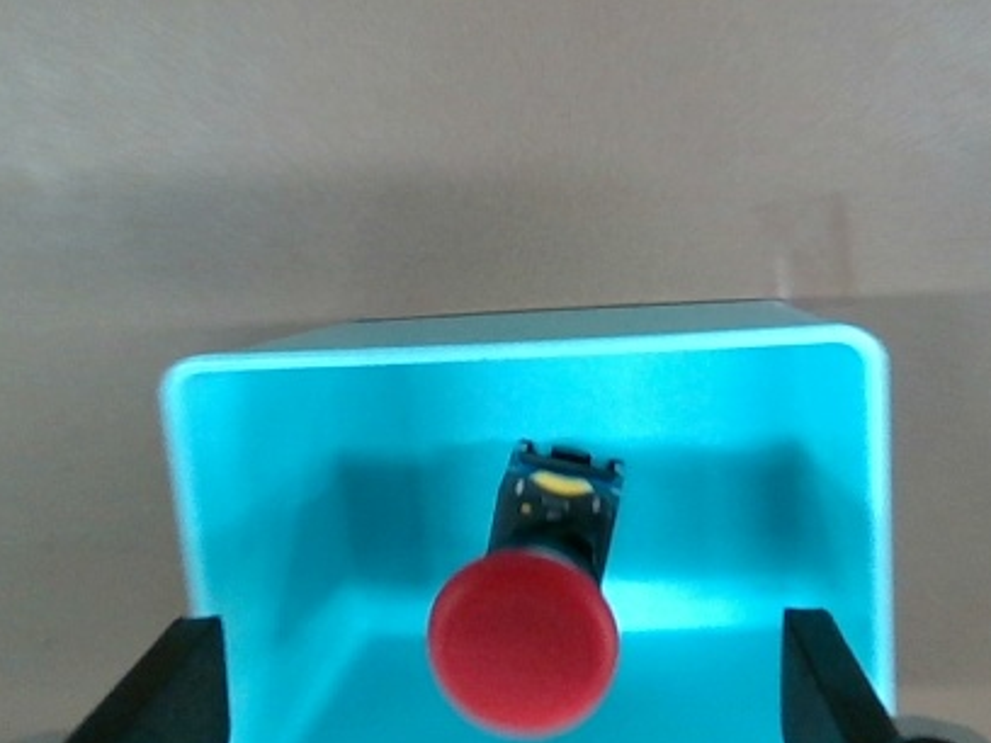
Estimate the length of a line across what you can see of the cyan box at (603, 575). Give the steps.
Actual span ≈ 14.1 cm
Opposite edges: (192, 591), (889, 565)
Apparent span = √((889 − 192)² + (591 − 565)²) = 697 px
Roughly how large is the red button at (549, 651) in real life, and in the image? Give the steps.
Actual span ≈ 3.7 cm
Opposite edges: (434, 613), (614, 673)
Apparent span = √((614 − 434)² + (673 − 613)²) = 190 px
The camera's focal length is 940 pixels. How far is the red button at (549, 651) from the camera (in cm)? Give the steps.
Depth = focal length × actual span ÷ apparent span = 940 × 3.7 ÷ 190 = 18.3 cm
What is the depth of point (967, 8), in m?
0.231
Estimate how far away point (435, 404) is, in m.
0.257
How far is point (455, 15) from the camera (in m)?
0.242
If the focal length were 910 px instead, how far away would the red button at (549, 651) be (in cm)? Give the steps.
Depth = focal length × actual span ÷ apparent span = 910 × 3.7 ÷ 190 = 17.7 cm
